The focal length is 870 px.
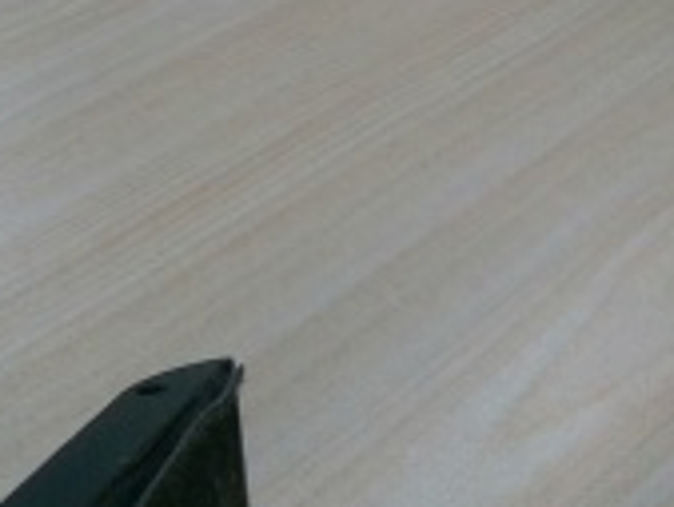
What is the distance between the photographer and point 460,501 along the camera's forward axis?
139mm

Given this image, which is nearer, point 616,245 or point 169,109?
point 616,245

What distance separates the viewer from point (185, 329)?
16.6 centimetres

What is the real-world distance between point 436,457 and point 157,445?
0.073m

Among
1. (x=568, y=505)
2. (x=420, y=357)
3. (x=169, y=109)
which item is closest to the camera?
(x=568, y=505)

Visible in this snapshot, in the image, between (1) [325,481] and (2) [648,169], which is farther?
(2) [648,169]

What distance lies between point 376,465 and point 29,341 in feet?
0.223

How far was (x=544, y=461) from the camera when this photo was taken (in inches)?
5.59

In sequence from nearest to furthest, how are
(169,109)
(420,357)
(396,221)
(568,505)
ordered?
1. (568,505)
2. (420,357)
3. (396,221)
4. (169,109)

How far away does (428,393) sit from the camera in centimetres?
15.3

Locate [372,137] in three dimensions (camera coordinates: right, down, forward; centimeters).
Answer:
(0.9, -2.5, 19.6)

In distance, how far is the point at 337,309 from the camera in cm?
16.6

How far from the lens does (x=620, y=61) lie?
210 mm

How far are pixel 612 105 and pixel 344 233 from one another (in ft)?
0.239

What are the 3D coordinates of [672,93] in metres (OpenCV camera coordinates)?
(0.080, -0.039, 0.202)

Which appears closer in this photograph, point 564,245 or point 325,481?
point 325,481

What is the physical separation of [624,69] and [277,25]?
3.38 inches

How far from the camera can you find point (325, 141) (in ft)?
0.645

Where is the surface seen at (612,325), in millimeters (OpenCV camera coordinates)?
(53, 13, 159)

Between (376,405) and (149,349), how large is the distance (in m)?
0.043

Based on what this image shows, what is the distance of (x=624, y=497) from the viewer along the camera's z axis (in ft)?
0.448

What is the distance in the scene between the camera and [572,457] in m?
0.142
